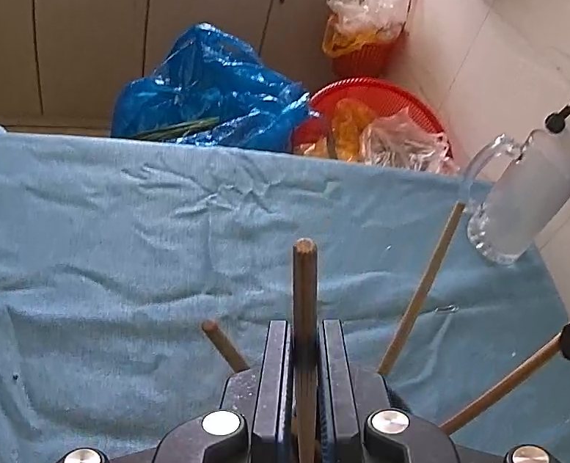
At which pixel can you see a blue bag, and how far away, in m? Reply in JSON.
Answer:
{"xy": [207, 95], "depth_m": 0.792}

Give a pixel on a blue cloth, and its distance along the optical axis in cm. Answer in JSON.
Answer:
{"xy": [89, 257], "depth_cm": 37.9}

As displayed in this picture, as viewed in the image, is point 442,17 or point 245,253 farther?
point 442,17

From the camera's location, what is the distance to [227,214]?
0.451 meters

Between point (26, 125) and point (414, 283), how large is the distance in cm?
149.8

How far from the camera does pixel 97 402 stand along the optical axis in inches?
11.85

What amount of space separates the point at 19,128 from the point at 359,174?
4.548 ft

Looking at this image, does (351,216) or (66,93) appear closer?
(351,216)

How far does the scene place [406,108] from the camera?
912mm

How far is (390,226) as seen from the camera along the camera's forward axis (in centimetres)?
49.9

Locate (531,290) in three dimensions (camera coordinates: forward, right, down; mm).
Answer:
(488, 299, 74)

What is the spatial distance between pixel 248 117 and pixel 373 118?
0.368 m

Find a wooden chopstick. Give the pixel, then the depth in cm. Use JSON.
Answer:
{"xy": [306, 301], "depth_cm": 11.6}

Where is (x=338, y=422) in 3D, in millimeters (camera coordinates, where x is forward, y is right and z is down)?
(80, 10, 36)

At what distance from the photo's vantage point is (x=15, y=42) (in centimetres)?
117.2

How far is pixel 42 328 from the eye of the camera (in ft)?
1.059

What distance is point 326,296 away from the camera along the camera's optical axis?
414 millimetres

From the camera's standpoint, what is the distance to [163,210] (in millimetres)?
435

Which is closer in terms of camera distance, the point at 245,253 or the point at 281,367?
the point at 281,367

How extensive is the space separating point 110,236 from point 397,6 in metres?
0.964
